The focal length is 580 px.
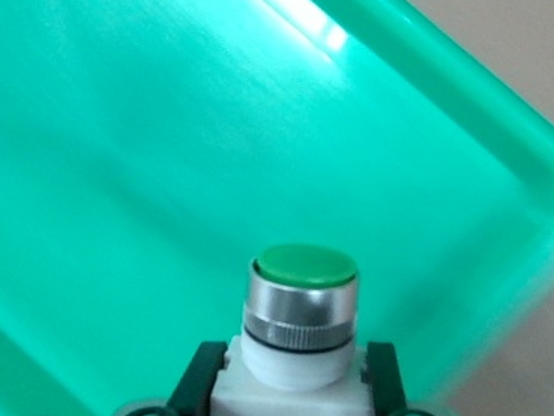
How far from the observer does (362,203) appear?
24.3cm

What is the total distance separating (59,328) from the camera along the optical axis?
0.936 feet

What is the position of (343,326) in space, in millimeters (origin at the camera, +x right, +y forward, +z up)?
(16, 136, -27)

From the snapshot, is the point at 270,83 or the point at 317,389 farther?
the point at 270,83

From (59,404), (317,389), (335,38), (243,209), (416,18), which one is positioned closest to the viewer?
(317,389)

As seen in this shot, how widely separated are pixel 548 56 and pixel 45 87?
0.704 ft

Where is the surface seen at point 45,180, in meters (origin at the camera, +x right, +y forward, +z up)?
(-0.104, 0.274, 0.013)

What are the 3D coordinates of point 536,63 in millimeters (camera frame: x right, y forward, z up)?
(103, 219, 57)

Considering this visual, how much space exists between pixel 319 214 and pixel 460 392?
98mm

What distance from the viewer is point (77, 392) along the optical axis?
0.948 feet

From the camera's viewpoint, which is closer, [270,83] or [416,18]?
[416,18]

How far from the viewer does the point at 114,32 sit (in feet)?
0.833

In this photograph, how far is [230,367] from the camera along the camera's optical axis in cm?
14.4

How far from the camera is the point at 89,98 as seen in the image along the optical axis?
0.262 metres

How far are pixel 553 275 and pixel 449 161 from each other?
0.064 meters

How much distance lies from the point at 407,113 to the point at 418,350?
100 millimetres

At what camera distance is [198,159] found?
0.839 feet

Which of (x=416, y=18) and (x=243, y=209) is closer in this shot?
(x=416, y=18)

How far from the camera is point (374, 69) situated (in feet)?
0.763

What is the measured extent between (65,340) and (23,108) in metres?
0.109

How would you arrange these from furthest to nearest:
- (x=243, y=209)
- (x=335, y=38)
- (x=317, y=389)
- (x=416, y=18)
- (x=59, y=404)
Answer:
(x=59, y=404) > (x=243, y=209) > (x=335, y=38) > (x=416, y=18) > (x=317, y=389)

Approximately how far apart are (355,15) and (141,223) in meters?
0.129

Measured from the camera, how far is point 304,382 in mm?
133
